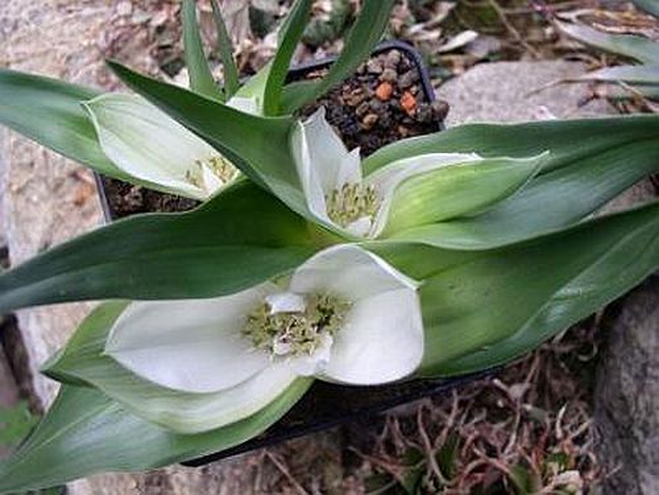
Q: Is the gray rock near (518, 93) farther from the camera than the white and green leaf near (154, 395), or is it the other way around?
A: The gray rock.
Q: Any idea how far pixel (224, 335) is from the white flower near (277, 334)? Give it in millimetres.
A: Around 13 mm, point to point.
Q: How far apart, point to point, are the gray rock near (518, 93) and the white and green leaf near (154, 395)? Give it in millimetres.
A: Around 210 mm.
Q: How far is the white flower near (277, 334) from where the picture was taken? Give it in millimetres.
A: About 392 mm from the camera.
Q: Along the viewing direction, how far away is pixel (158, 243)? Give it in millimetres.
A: Depth: 350 mm.
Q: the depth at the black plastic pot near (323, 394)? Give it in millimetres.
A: I'd say 444 mm.
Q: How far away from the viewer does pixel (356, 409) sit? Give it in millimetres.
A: It's about 440 mm away.
